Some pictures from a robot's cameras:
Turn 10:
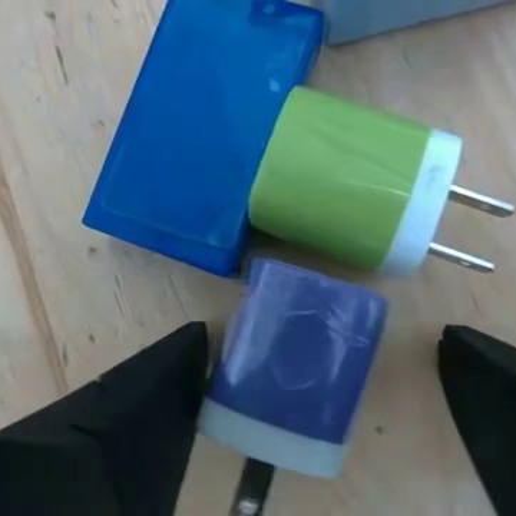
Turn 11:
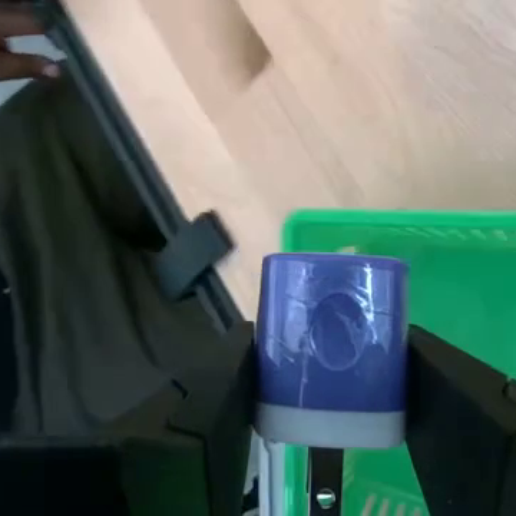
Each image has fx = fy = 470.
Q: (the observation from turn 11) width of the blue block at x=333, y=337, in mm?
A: 28
